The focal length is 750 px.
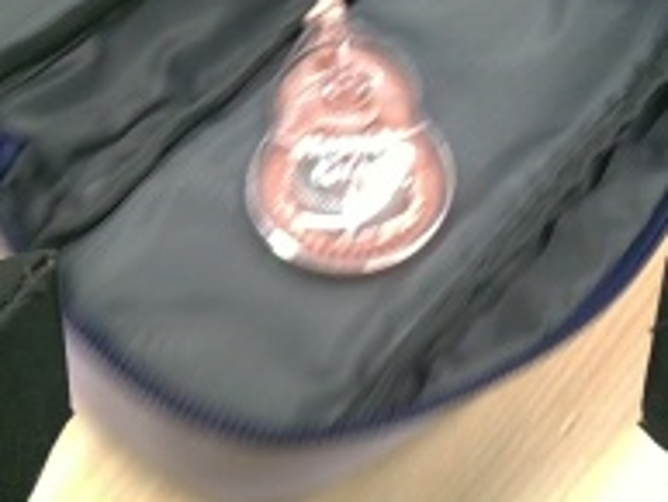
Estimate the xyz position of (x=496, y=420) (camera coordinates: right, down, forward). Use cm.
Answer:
(3.8, 4.0, 18.1)

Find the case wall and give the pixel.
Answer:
[250,441]

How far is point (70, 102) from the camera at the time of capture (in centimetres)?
20.1

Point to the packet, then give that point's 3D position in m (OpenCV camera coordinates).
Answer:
(347, 157), at (0.003, -0.026, 0.209)

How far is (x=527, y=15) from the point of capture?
232 mm

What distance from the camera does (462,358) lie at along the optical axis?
185 millimetres

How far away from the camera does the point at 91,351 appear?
0.602 feet

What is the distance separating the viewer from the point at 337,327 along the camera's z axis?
19.0 cm

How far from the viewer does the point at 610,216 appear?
7.74 inches

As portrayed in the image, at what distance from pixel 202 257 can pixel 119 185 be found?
33mm

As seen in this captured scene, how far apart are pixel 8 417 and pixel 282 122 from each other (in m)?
0.148

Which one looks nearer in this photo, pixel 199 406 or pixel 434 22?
pixel 199 406

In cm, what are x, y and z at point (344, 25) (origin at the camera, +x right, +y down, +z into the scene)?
(0.3, -6.9, 23.2)

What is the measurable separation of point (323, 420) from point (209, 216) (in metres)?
0.064

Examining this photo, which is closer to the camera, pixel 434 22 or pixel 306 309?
pixel 306 309

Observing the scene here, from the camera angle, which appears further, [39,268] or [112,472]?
[112,472]

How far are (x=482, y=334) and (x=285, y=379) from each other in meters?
0.050

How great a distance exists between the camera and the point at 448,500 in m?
0.172

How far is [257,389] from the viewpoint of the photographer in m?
0.182
